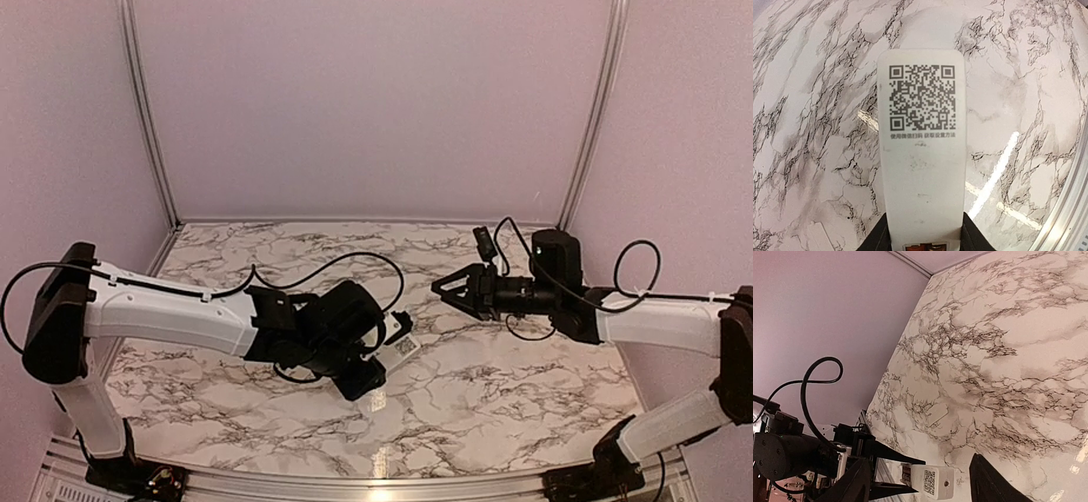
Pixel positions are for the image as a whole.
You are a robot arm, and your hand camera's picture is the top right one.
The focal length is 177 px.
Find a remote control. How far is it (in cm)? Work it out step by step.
Location: (921, 157)
Edge pixels: (880, 150), (966, 149)
Size in pixels = √((966 − 880)² + (150 − 149)²) = 86 px
Physical size ≈ 3.4 cm
Depth = focal length × physical size / size in pixels = 177 × 3.4 / 86 = 7.0 cm
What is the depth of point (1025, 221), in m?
0.165
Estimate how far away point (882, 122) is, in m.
0.066
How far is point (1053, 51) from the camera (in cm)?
20.7
